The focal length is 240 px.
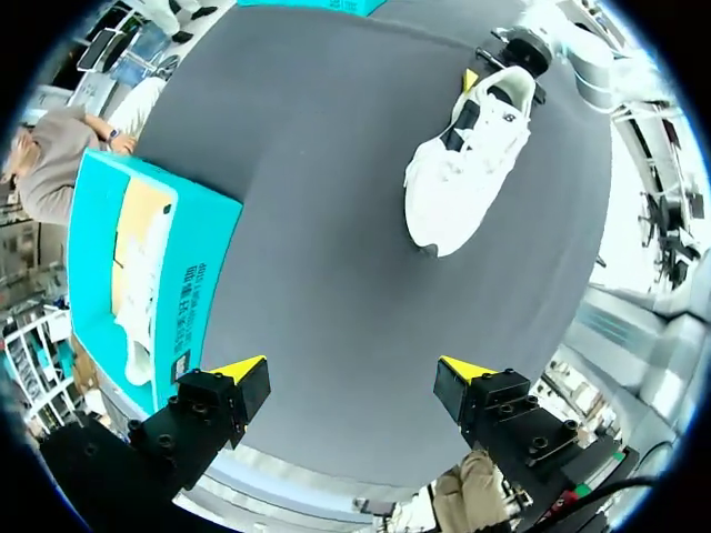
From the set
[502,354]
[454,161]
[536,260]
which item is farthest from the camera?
[502,354]

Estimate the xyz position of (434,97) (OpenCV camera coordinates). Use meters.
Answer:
(0.120, -0.259, 0.261)

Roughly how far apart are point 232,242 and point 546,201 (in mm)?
512

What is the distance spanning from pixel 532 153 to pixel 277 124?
0.41 m

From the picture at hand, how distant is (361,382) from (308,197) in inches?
11.47

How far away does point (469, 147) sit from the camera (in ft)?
0.69

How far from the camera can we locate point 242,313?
32.5 centimetres

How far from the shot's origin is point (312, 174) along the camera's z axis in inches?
11.28

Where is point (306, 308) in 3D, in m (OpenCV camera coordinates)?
(-0.067, 0.051, 0.323)

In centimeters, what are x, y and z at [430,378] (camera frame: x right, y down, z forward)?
(12.9, 17.8, 35.1)

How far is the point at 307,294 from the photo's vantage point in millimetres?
319

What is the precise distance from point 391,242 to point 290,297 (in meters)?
0.16

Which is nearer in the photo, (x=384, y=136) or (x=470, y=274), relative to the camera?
(x=384, y=136)

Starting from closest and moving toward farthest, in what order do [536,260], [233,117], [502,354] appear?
[233,117] → [536,260] → [502,354]

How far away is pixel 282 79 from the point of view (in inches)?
9.92

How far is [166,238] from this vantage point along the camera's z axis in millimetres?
164

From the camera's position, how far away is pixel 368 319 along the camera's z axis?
0.33 meters

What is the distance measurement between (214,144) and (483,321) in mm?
502

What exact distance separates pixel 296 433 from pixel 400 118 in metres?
0.58

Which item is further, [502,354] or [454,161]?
[502,354]

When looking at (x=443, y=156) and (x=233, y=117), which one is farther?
(x=233, y=117)

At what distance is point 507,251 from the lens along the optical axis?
0.31 metres

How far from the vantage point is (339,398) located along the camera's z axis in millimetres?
357
